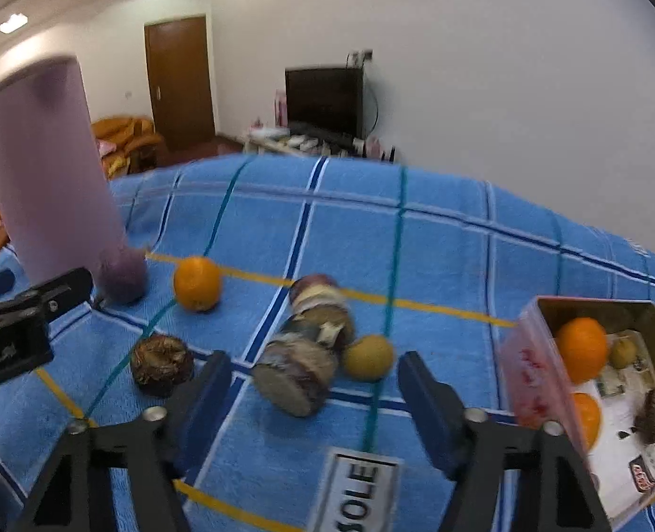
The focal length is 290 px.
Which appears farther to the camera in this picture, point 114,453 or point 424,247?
point 424,247

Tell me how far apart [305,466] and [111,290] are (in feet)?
0.602

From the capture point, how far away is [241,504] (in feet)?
0.314

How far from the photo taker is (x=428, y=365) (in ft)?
0.542

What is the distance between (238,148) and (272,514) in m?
3.826

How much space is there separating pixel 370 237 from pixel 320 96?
175.1 cm

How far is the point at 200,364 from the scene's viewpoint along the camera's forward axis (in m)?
0.159

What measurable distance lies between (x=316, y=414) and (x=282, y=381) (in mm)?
33

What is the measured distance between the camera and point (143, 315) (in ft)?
0.599

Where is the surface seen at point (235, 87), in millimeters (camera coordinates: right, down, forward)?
(-1066, -2159, 2900)

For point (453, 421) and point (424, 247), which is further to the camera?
point (424, 247)

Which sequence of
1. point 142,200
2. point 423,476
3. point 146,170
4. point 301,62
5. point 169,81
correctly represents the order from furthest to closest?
point 169,81 > point 146,170 > point 301,62 > point 142,200 > point 423,476

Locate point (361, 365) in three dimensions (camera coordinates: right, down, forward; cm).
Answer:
(1.8, 5.3, 14.9)

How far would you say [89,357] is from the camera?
0.478 ft

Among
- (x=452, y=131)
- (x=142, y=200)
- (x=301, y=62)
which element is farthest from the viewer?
(x=301, y=62)

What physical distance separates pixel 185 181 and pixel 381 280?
225mm

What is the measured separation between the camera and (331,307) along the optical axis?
0.158m

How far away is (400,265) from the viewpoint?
8.61 inches

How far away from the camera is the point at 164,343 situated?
0.474 feet

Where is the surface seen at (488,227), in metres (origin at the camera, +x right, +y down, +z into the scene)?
(0.137, -0.034, 0.220)

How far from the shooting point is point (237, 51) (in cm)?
255.5

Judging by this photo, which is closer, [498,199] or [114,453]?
[114,453]

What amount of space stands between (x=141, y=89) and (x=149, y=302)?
4.312m
